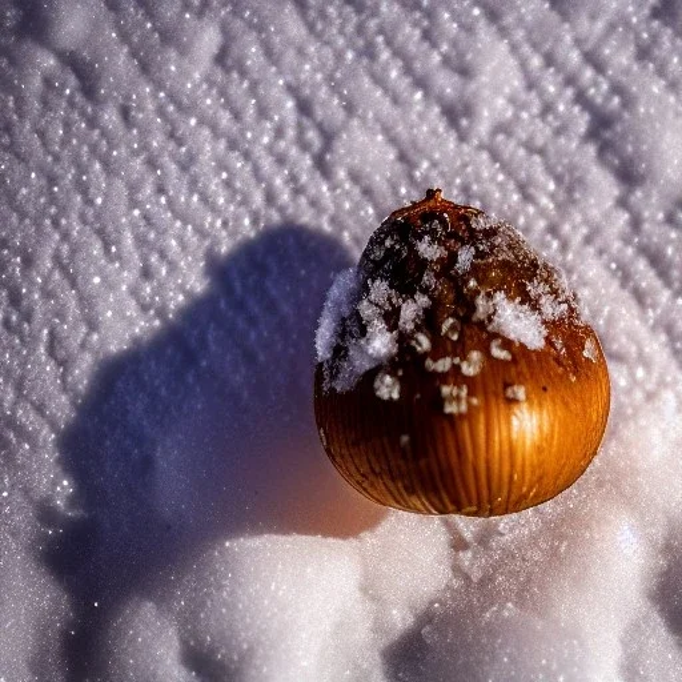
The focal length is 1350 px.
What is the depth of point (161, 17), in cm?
11.0
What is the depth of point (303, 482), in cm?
10.6
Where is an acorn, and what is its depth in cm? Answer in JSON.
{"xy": [456, 368], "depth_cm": 9.0}
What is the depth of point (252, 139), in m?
0.109
